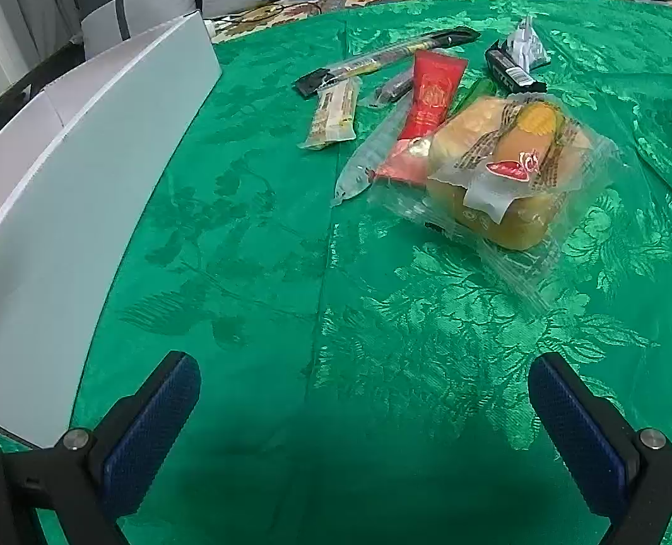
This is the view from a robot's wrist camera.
Q: Need depth of pixel <480, 104> from the camera. (Unit: cm) No need to be exact.
A: 19 centimetres
Q: Pixel <134, 149>: less than 20 centimetres from camera?
A: no
Q: What's the distance between pixel <604, 105> and pixel <199, 131>? (Unit: cm) No need to be exact.
A: 38 centimetres
